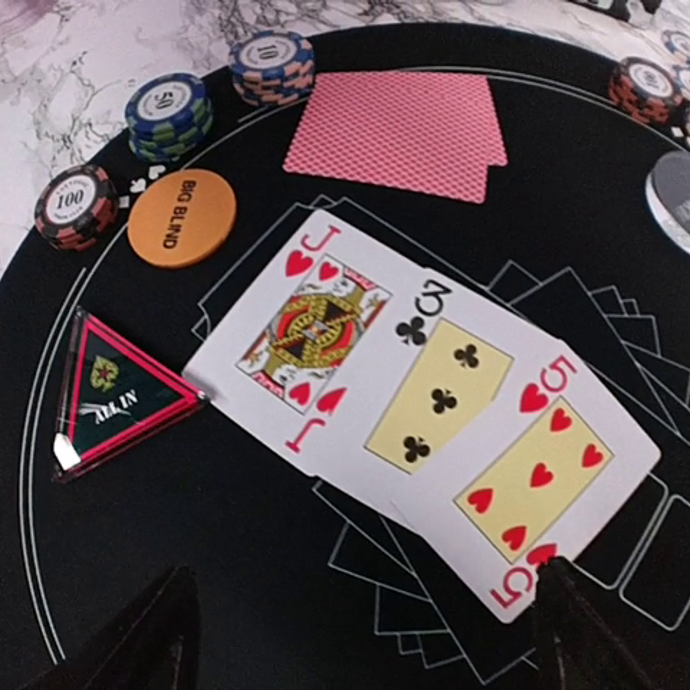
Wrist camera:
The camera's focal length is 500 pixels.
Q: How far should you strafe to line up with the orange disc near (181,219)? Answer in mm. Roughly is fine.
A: Left 76 mm
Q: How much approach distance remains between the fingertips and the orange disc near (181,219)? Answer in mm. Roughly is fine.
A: Approximately 136 mm
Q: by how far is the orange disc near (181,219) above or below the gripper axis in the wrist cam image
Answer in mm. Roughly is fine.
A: Up 49 mm
